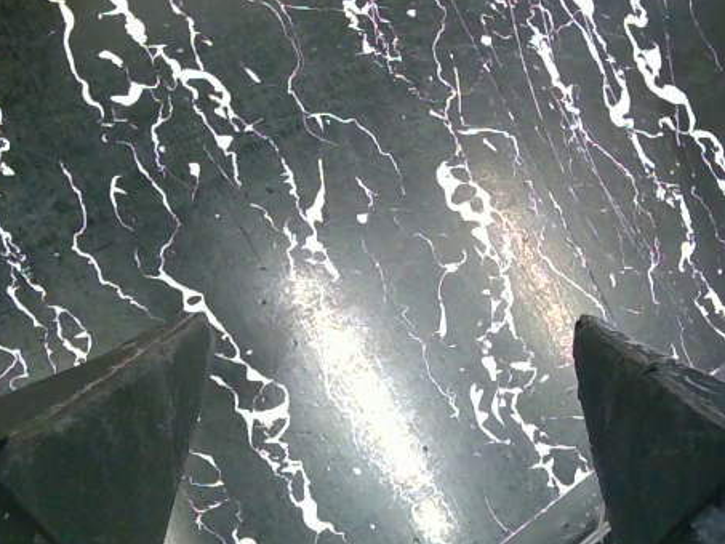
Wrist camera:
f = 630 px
Q: how much further back is the spot at 632,284 compared to the spot at 663,450
Answer in cm.
A: 28.6 centimetres
Q: how much further back is the spot at 572,440 compared to the spot at 204,445
Answer in cm.
A: 5.4 centimetres
Q: What distance is the spot at 532,28 from the camera at? Answer in cm.
A: 37.7 centimetres
Q: distance from camera to the spot at 132,287? Answer in cm.
A: 30.7 centimetres
Q: Any idea how far the spot at 484,405 is from the spot at 663,450? Answer in cm.
A: 25.8 centimetres
Q: From the camera, how far is the spot at 484,405? Answer in cm.
A: 35.1 centimetres
